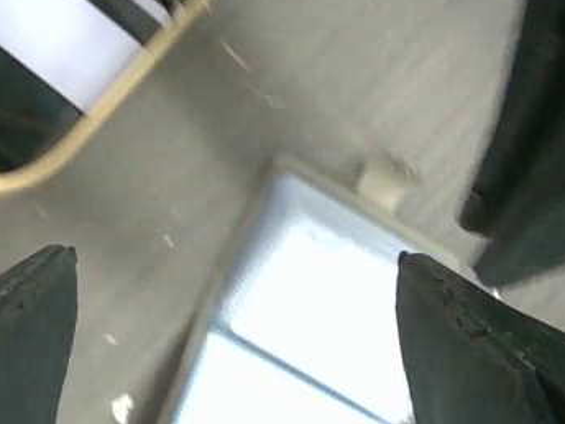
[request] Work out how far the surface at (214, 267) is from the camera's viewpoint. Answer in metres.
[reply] 0.295 metres
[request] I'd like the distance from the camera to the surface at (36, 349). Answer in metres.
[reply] 0.119 metres
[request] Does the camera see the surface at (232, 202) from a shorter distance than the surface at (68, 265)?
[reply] nope
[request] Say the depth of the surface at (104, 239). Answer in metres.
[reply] 0.278 metres
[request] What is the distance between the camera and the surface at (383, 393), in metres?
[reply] 0.300 metres
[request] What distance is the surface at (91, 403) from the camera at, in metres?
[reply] 0.271 metres
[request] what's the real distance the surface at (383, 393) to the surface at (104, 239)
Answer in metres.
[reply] 0.131 metres
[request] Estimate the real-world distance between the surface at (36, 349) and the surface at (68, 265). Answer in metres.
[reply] 0.025 metres
